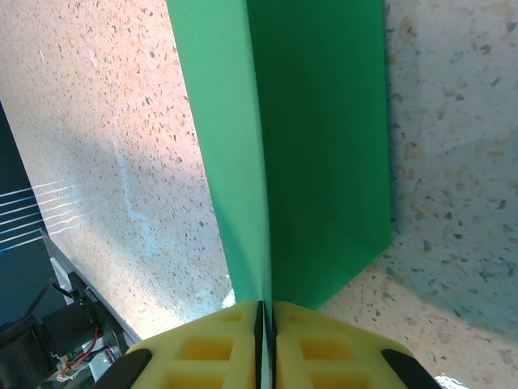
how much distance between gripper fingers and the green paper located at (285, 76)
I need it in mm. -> 66 mm.
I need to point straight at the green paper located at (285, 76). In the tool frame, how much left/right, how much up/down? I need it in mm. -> Right: 4 mm, up: 65 mm.
